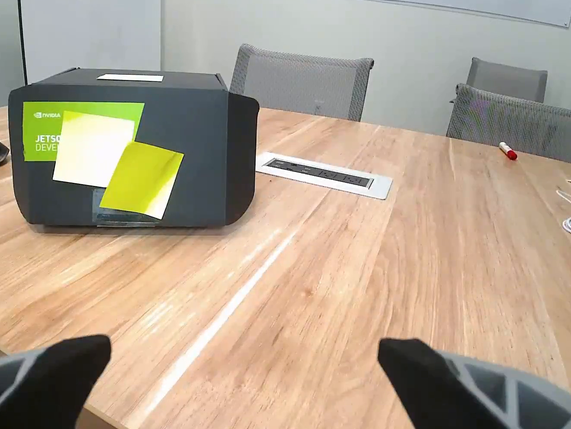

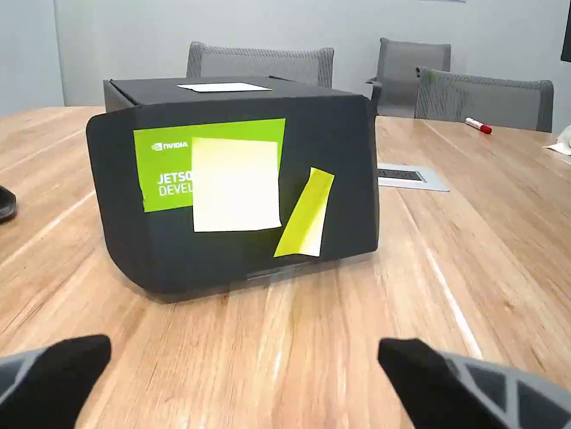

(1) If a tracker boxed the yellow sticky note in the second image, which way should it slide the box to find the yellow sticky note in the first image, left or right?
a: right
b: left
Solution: b
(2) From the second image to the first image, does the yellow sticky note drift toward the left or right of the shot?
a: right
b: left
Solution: b
